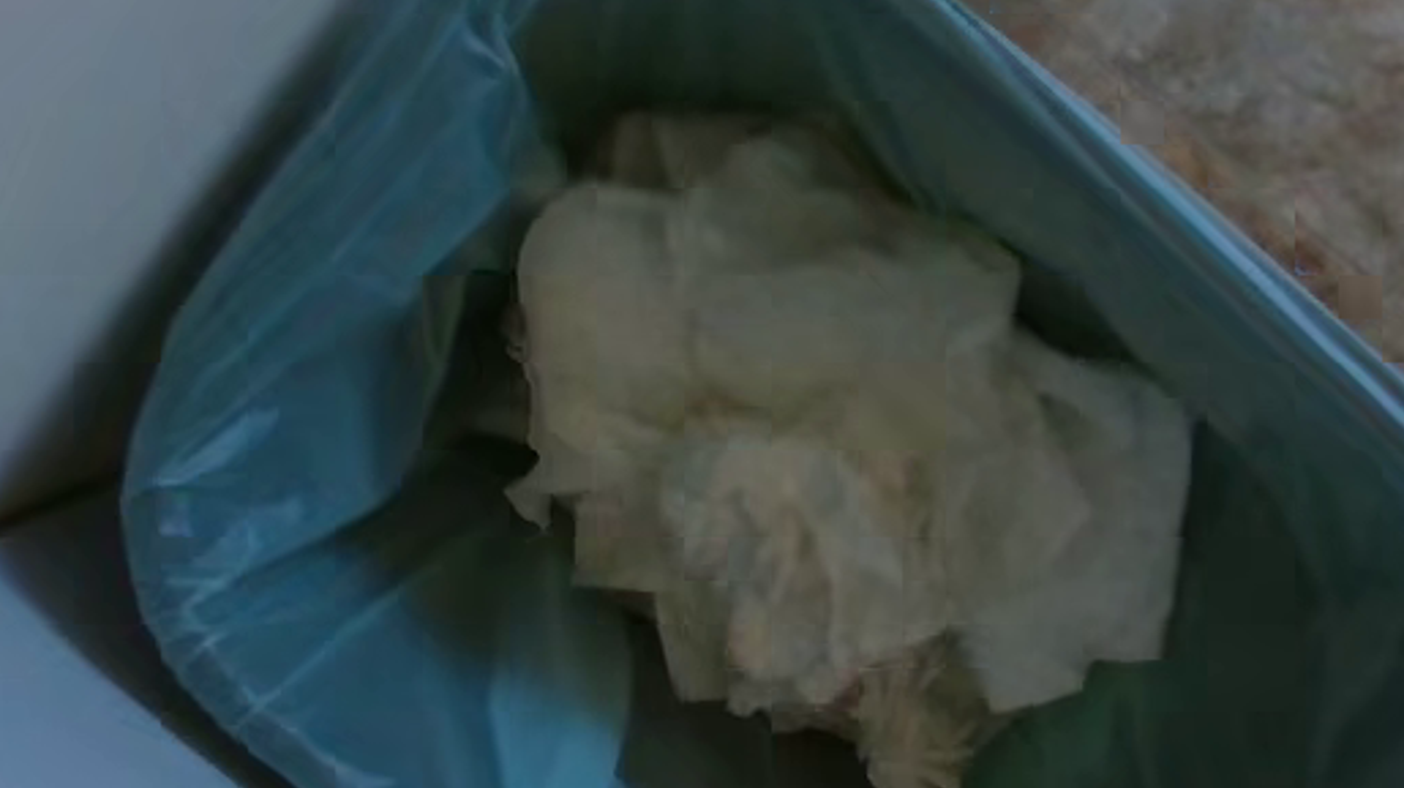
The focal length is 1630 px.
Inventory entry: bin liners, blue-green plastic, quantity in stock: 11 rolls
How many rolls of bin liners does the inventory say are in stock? The inventory lists 11 rolls of bin liners in stock.
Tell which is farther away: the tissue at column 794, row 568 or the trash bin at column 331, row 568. The tissue
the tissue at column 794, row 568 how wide 0.267 meters
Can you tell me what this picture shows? It is a dim, blurry view down into a bin lined with a bluish-green plastic bag, with crumpled pale tissues or paper inside.
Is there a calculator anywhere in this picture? No, there is no calculator in view.
